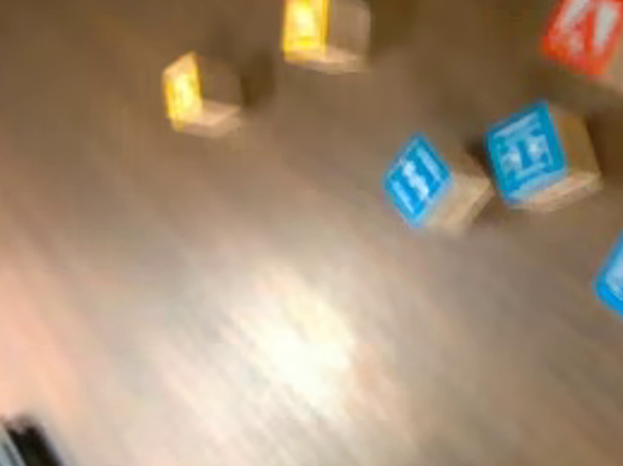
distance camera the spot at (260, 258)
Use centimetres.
Approximately 45.9 cm
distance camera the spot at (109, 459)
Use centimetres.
Approximately 56.8 cm
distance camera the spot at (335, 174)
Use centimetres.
Approximately 41.8 cm
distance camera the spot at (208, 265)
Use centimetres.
Approximately 49.6 cm
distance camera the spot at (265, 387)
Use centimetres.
Approximately 45.1 cm
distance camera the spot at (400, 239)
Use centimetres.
Approximately 38.1 cm
